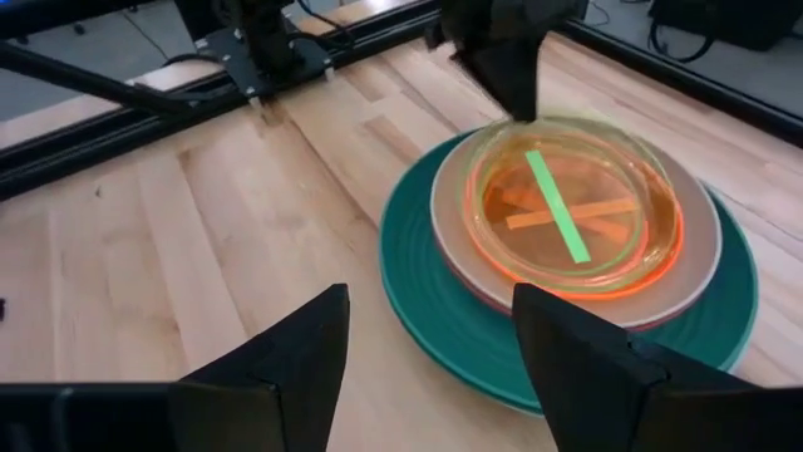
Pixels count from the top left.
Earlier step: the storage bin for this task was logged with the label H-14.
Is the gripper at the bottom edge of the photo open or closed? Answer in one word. Open
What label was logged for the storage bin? H-14
Give the along-axis distance from the fingertip plane to the lime green plate at (629,142). It's 23.9 cm.
Could you tell me how far to the left or right the lime green plate at (629,142) is from the fingers? Approximately 17.7 cm right.
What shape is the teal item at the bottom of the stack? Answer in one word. Round
How far forward is the beige plate at (696,239), measured from the fingertips along where the gripper points? The beige plate at (696,239): 16.3 cm.
What's the left-right separation from the fingertips to the beige plate at (696,239)? It comes to 19.5 cm right.
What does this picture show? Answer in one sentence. A stack of colourful dishes with strips of tape on top sits on a wooden surface, with black gripper fingers in front and another black device behind.
